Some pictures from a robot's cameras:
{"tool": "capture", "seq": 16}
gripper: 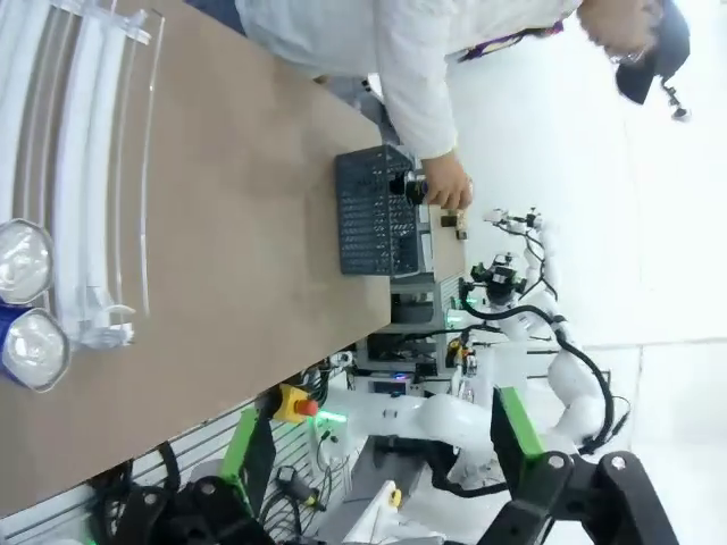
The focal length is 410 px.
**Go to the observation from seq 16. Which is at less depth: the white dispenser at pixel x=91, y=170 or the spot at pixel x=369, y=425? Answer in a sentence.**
That's the white dispenser at pixel x=91, y=170.

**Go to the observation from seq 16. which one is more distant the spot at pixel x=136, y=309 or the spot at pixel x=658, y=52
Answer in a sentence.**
It's the spot at pixel x=658, y=52.

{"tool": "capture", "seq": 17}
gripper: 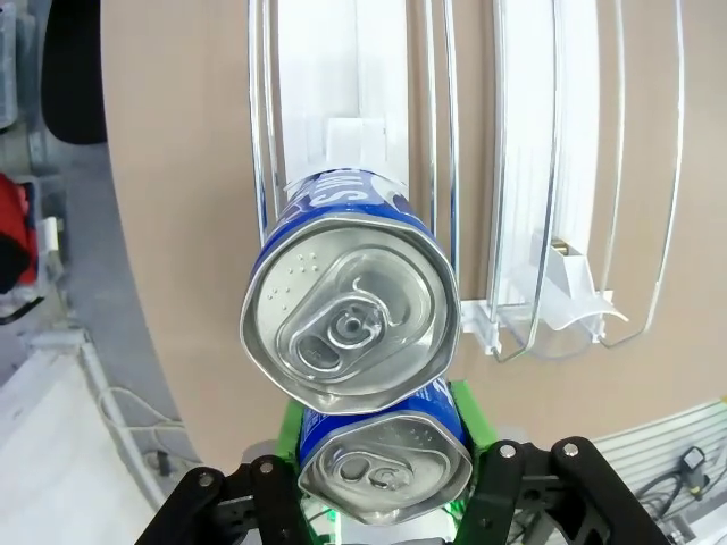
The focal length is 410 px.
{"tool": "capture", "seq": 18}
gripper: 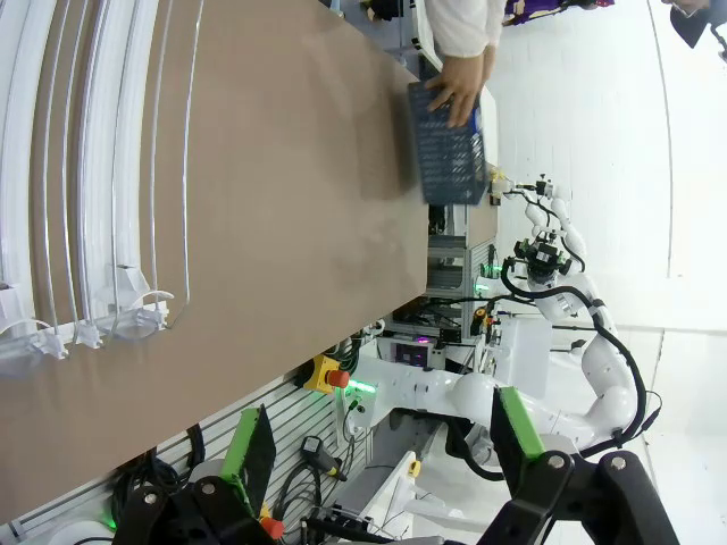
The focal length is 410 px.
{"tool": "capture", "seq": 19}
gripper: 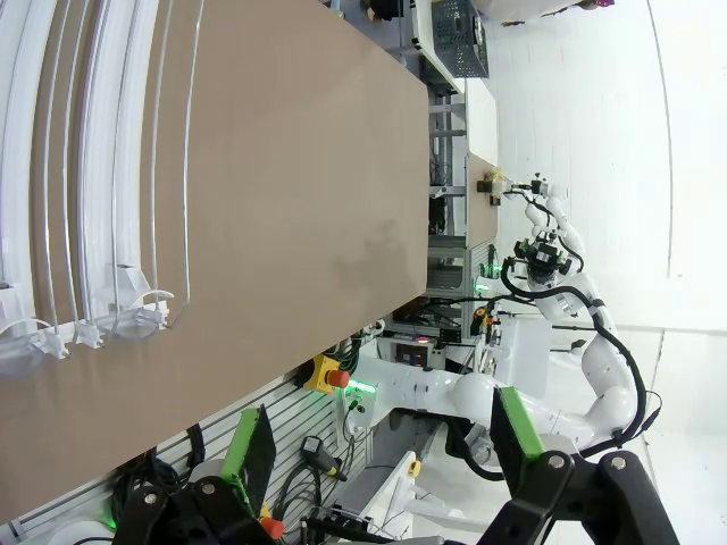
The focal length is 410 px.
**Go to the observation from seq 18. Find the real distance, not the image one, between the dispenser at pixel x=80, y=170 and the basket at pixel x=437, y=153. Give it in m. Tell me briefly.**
approx 0.790 m

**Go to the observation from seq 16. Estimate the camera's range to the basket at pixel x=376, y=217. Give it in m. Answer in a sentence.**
It's roughly 0.876 m from the lens.

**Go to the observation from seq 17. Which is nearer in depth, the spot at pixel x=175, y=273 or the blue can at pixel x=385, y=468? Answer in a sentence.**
The blue can at pixel x=385, y=468 sits closer.

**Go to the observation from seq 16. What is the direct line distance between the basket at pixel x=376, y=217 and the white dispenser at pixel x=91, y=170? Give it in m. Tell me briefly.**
Just about 0.609 m.

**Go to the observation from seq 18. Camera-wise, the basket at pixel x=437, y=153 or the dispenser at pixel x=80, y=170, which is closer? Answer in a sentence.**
The dispenser is closer.

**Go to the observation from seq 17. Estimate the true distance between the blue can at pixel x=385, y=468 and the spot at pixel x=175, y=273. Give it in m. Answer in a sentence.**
The distance is about 0.185 m.

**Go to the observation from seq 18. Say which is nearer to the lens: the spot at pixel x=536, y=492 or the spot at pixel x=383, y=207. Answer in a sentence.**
Pretty sure it's the spot at pixel x=536, y=492.

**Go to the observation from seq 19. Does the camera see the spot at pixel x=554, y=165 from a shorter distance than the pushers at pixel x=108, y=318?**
No.

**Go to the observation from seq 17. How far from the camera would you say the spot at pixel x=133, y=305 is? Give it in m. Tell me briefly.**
Somewhere near 1.215 m.

